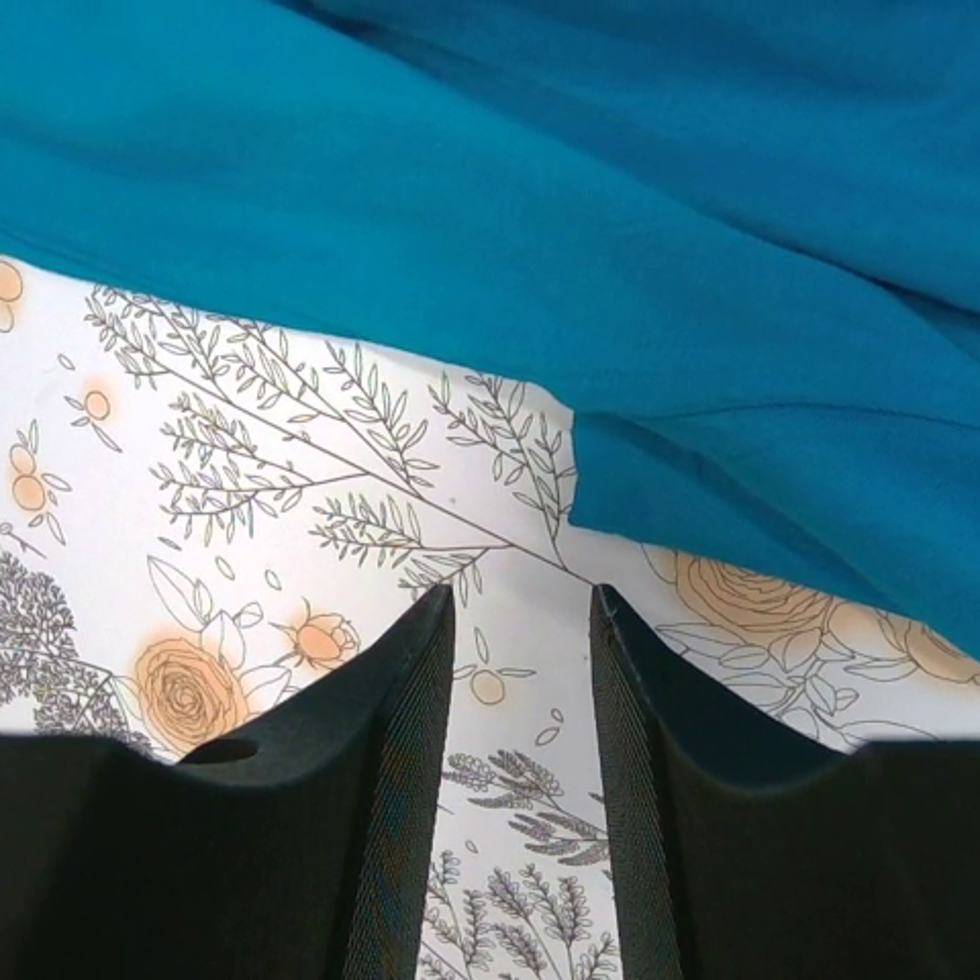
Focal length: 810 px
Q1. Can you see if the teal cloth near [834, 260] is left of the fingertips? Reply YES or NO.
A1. NO

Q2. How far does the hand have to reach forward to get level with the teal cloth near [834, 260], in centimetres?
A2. about 3.7 centimetres

